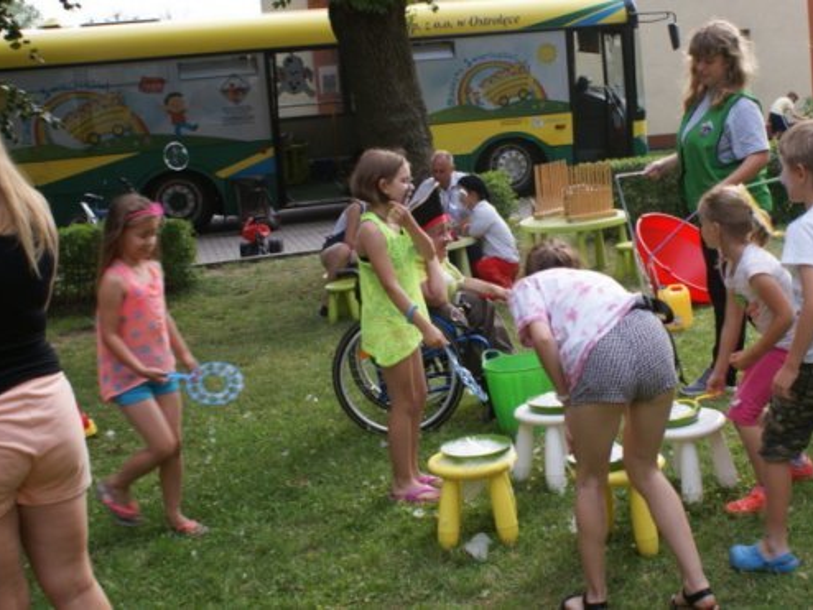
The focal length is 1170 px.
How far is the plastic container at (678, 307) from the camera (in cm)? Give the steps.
Opposite edges: (669, 284), (685, 329)
Actual size ≈ 33.2 cm
Size in the image = sqrt((685 - 669)^2 + (329 - 284)^2) = 48 px
Depth = focal length * actual size / size in the image = 1170 * 33.2 / 48 = 809.2 cm
